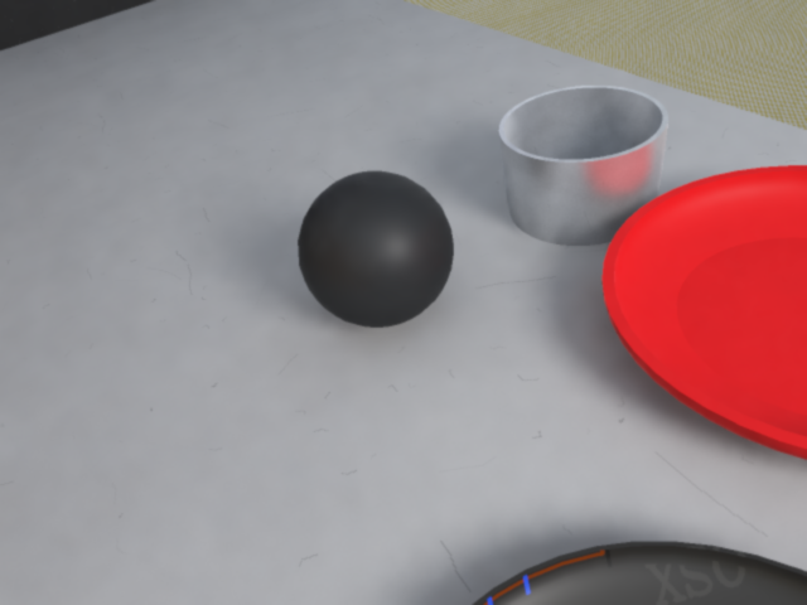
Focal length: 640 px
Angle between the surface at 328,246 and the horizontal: 50°
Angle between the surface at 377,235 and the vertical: 42°
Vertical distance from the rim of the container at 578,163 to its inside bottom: 4.2 cm
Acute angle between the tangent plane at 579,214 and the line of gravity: 3°
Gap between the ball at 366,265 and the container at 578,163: 4.5 cm
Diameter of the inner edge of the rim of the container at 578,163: 7.2 cm
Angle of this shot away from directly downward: 50°
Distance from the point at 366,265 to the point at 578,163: 10.5 cm
